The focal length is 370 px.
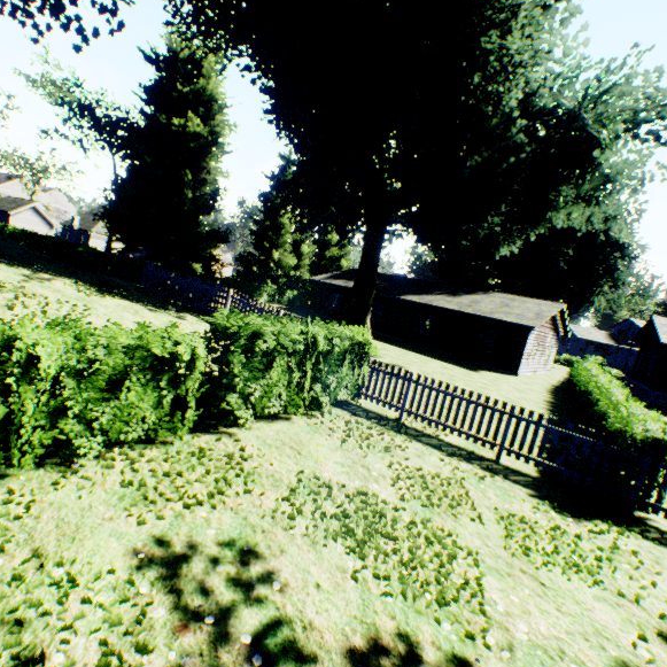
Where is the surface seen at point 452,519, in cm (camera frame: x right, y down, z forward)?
(186, 291, 576)

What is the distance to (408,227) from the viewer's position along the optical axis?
30.2 m

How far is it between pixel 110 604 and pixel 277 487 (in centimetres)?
262

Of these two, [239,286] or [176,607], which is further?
[239,286]

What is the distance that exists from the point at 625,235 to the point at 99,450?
46.7 m

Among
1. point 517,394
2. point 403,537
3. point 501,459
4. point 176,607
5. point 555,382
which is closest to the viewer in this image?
point 176,607

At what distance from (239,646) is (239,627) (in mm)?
175

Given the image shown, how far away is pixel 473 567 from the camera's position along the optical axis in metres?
4.75

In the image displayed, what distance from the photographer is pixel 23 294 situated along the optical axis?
821cm

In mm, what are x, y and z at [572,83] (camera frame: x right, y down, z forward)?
(11540, -12091, 17961)

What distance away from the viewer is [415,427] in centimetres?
975

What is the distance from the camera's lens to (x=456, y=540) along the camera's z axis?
518 cm

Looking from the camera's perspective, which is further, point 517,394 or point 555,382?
point 555,382

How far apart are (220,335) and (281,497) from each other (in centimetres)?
318

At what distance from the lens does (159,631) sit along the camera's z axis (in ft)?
9.92

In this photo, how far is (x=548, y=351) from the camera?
103ft

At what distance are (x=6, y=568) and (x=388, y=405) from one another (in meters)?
8.32

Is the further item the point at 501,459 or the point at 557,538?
the point at 501,459

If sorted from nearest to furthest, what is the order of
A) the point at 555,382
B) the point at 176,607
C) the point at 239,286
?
the point at 176,607 < the point at 555,382 < the point at 239,286

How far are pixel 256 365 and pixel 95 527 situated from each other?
3.40 meters

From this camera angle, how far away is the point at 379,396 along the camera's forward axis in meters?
10.4

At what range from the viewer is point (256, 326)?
664cm

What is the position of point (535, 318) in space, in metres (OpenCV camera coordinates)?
(13.78, -1.00, 25.28)
